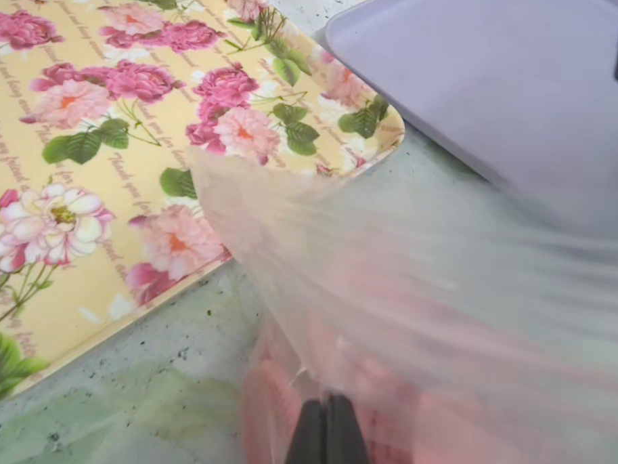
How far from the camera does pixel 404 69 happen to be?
28.1 centimetres

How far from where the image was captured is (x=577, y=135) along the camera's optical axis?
0.273 meters

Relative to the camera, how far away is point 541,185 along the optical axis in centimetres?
24.2

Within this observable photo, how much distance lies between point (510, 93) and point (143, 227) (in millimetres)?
236

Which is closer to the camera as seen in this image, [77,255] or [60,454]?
[60,454]

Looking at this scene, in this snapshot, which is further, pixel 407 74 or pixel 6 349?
pixel 407 74

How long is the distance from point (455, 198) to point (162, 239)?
0.142 meters

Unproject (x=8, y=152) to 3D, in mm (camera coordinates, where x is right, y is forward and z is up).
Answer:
(-128, 199, 33)

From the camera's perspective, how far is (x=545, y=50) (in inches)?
12.81

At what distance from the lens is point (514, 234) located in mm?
222

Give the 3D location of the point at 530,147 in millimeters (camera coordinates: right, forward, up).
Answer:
(131, 258, 47)

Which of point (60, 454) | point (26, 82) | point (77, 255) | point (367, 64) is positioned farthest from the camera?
point (367, 64)

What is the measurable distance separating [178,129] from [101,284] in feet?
0.262

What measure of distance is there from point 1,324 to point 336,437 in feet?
0.435

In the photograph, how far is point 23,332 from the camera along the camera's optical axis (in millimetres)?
163

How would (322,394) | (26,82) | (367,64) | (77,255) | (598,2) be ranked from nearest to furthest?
(322,394)
(77,255)
(26,82)
(367,64)
(598,2)

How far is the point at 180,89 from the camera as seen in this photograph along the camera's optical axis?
0.236 metres

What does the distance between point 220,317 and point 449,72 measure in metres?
0.209

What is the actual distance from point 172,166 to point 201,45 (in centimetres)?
9.0

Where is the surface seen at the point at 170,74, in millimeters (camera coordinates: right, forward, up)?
(-74, 241, 80)

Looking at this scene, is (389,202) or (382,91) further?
(382,91)

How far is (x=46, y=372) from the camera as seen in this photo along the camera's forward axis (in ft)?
0.482

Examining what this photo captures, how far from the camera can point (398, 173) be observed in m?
0.234
